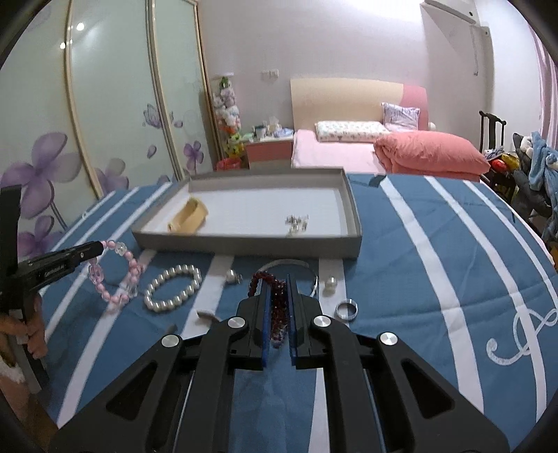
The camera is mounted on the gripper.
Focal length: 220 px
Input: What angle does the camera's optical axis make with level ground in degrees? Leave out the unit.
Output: 36
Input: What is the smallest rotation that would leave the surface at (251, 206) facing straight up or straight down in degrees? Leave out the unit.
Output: 1
